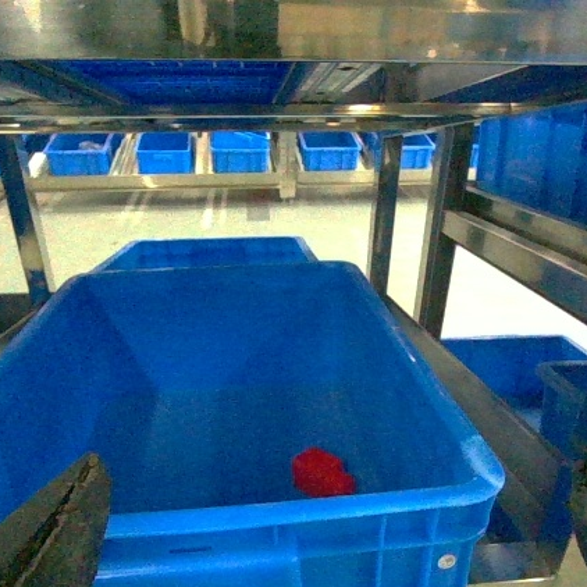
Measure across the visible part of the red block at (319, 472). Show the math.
Physical size ≈ 5.1 cm
Endpoints: (292, 472), (347, 472)
Apparent size = 347 − 292 = 55 px
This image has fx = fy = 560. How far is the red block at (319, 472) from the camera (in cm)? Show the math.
Depth = focal length × physical size ÷ apparent size = 560 × 5.1 ÷ 55 = 51.9 cm
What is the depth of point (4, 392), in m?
0.42
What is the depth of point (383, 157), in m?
1.01
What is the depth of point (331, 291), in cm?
67.0
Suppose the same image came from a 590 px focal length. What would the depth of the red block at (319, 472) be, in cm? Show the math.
Depth = focal length × physical size ÷ apparent size = 590 × 5.1 ÷ 55 = 54.7 cm
